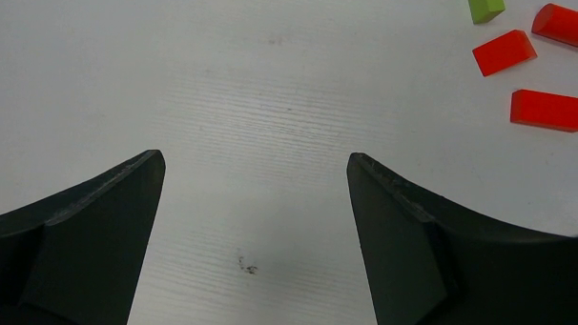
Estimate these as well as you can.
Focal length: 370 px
Measured against the claw, the red block located at (508,50) lies right.
The axial distance from the jaws to the red block located at (508,50) is 0.15 metres.
Along the tool axis, the red cylinder sits beyond the tool tip by 0.16 metres.
The sideways correction needed to align the end effector with the red cylinder is 0.23 metres to the right.
